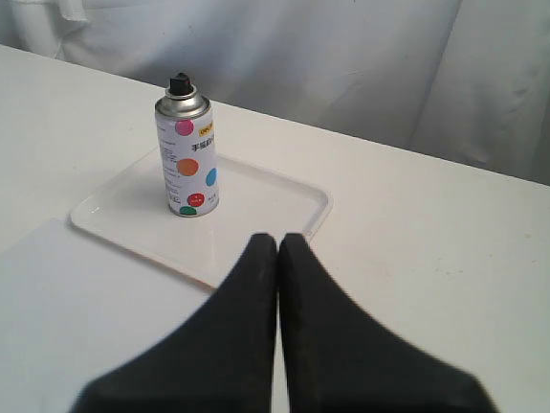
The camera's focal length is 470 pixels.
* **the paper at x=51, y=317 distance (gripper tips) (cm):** 38.5
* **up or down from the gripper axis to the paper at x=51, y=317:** down
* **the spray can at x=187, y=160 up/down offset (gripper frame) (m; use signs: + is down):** 0.095
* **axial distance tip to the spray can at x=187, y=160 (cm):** 35.8
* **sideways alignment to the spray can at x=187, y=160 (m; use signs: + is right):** -0.084
